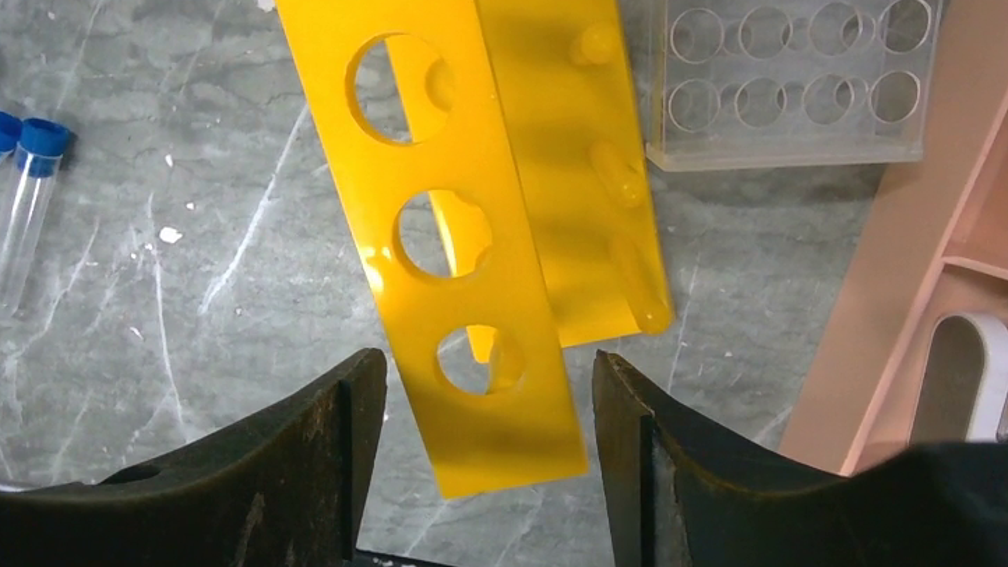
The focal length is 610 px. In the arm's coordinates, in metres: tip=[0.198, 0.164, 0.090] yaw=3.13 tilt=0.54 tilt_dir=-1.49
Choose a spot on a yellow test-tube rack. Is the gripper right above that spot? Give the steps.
Yellow test-tube rack: pixel (419, 165)
Spot straight below the gripper: (488, 365)
Offset right in the image ≈ -0.013 m
Offset up in the image ≈ 0.049 m
Image right, in the arm's axes = (cos(yaw), sin(yaw)) = (cos(3.13), sin(3.13)) = (-1.000, 0.012)
Image up, in the arm's axes = (-sin(yaw), cos(yaw)) = (-0.012, -1.000)
Move = offset right * image right + offset up * image up = -0.013 * (-1.000, 0.012) + 0.049 * (-0.012, -1.000) = (0.012, -0.049) m
New position = tip + move = (0.198, 0.164) + (0.012, -0.049) = (0.210, 0.115) m
Length of the move = sqrt(0.012^2 + (-0.049)^2) = 0.050 m
Lined up (within 0.02 m)? 0.050 >= 0.02, so no
